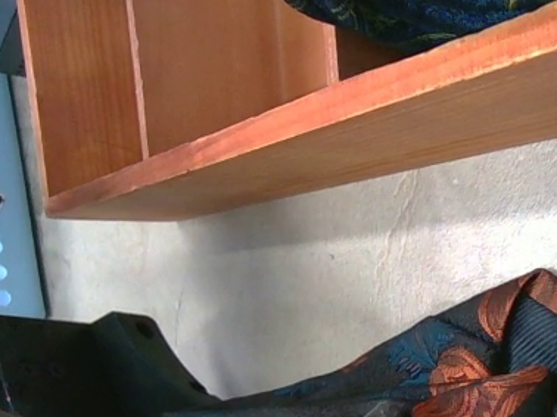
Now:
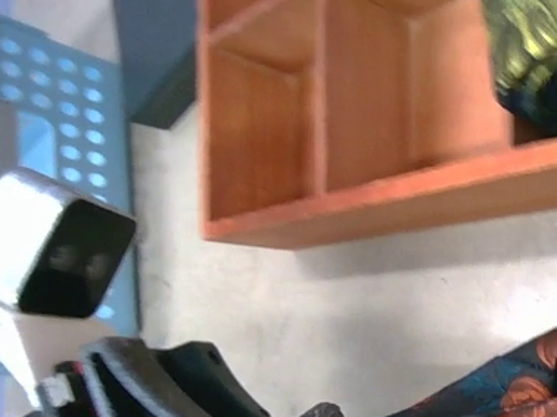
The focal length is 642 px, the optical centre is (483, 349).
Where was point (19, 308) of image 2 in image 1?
out of view
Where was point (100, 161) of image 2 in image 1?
out of view
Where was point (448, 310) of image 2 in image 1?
[342, 295]
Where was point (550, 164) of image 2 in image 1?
[385, 100]
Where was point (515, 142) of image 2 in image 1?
[345, 70]
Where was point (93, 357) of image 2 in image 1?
moved
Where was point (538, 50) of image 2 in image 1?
out of view
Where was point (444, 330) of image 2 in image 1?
[339, 320]
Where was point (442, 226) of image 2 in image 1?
[325, 186]
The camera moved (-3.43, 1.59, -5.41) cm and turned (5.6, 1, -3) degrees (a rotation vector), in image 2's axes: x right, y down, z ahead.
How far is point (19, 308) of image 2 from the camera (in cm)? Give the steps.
Match in image 1: out of view, so can't triangulate
Estimated depth ≈ 19.9 cm
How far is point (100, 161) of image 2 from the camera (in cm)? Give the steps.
Match in image 1: out of view, so can't triangulate
Estimated depth ≈ 41.7 cm
